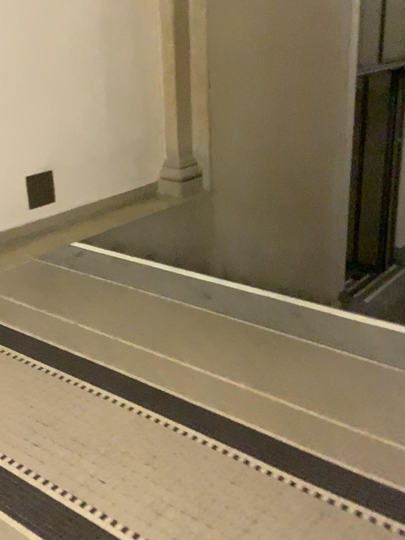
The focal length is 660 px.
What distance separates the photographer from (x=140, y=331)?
9.37ft

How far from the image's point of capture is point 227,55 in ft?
15.8

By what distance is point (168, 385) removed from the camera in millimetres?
2448

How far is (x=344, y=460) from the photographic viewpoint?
2034mm

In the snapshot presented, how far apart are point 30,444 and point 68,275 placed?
4.65 feet

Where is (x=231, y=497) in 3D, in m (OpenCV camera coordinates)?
(0.08, 0.64, 1.89)

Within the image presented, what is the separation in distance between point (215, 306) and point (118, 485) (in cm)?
124

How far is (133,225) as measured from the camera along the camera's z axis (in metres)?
4.47

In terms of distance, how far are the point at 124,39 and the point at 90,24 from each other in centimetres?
33

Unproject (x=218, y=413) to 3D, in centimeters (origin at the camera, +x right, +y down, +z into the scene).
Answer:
(5, 48, 227)

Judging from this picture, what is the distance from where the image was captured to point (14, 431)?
7.21ft

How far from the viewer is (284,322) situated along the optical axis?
2913 millimetres

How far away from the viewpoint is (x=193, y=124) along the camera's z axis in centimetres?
481

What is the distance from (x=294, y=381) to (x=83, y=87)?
2.57 metres

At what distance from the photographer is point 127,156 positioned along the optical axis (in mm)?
4645

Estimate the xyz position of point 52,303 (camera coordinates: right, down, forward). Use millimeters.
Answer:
(-710, 158, 3130)
